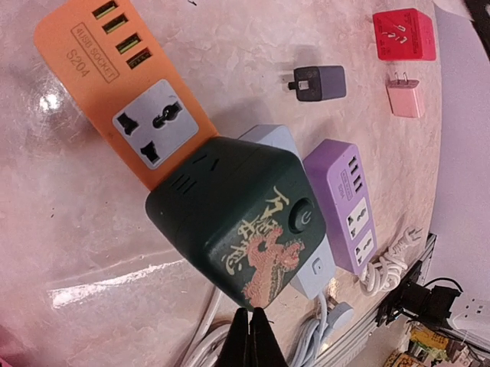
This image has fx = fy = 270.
Give me the signed offset of the pink charger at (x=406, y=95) from the camera along each of the axes x right, y up, z forward, in meters.
[0.195, 0.107, 0.278]
Tell me the x, y and z of the black adapter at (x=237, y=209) as seen from the camera, in meters, with x right, y up, z forward.
[-0.003, -0.009, 0.091]
